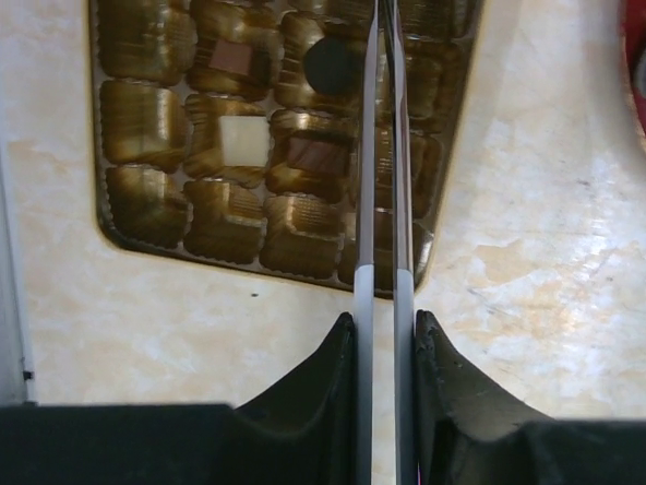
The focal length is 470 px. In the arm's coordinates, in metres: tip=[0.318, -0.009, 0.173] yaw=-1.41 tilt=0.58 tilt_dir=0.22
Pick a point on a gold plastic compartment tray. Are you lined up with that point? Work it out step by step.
Gold plastic compartment tray: at (255, 219)
Spot straight below the gripper: (397, 222)
Offset right in the picture: about -0.082 m
Offset up in the picture: about 0.006 m
Picture right, in the arm's axes = (cos(yaw), sin(yaw)) = (cos(-1.41), sin(-1.41)) = (0.160, -0.987)
Picture up, in the arm's axes = (-sin(yaw), cos(yaw)) = (0.987, 0.160)
Move = offset right * picture right + offset up * picture up = -0.082 * (0.160, -0.987) + 0.006 * (0.987, 0.160) = (-0.007, 0.082) m
Target = tip + move = (0.318, -0.009) + (-0.007, 0.082) = (0.311, 0.073) m
Distance to move = sqrt((-0.007)^2 + 0.082^2) = 0.082 m
Lined up (within 0.02 m)? 0.082 >= 0.02, so no
